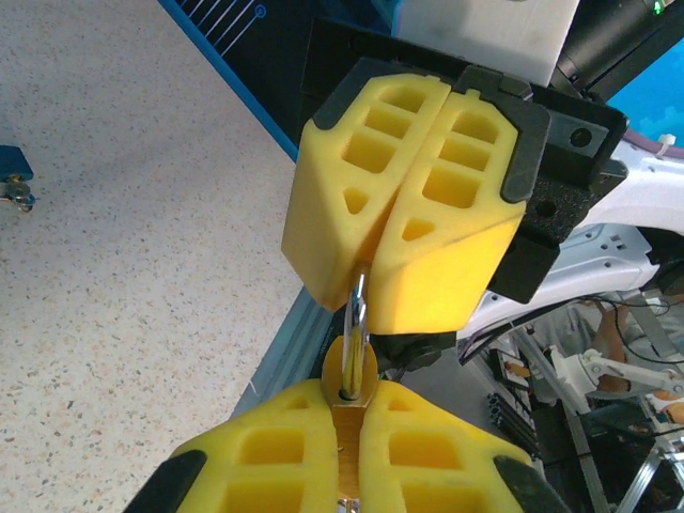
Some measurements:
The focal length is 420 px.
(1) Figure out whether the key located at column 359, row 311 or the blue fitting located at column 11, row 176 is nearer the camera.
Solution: key
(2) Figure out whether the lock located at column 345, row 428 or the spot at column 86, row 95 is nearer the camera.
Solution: lock located at column 345, row 428
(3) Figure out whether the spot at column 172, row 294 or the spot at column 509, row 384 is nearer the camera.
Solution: spot at column 172, row 294
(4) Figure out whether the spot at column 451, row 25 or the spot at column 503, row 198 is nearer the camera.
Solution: spot at column 503, row 198
